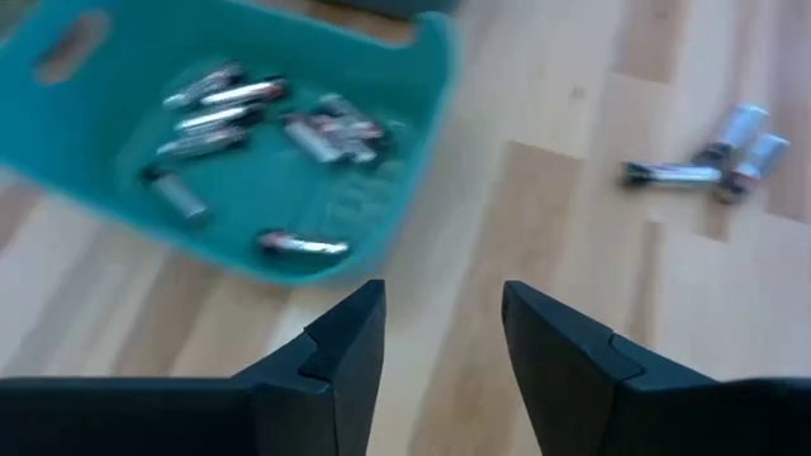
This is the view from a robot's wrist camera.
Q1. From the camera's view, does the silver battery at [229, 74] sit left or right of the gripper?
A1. Left

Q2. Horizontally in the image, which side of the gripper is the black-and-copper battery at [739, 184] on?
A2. Right

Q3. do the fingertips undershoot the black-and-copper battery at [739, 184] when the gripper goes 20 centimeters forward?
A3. No

